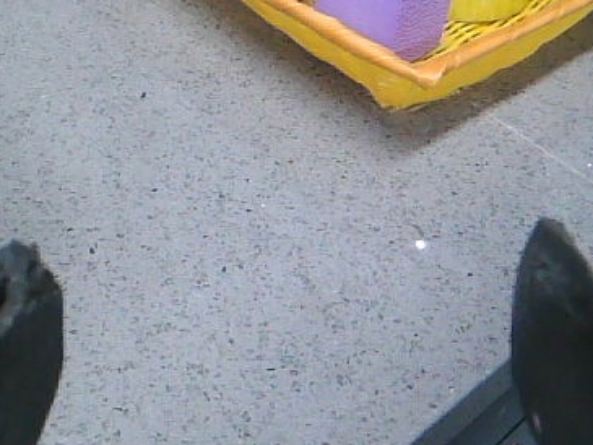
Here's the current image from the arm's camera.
- Camera distance of the surface at column 447, row 275? No need to be exact.
- Approx. 378mm.
- How much distance separates the camera from the surface at column 278, row 95? No need to be exact.
- Approx. 463mm.
- Give me the range from the camera to the surface at column 343, row 127. No need to be exact.
- Approx. 446mm.
- How far back from the lens is the surface at column 187, row 51? No need to be exact.
- Approx. 488mm.
- Need to know the nearer one: the surface at column 247, row 65 or the surface at column 140, row 317.
- The surface at column 140, row 317.
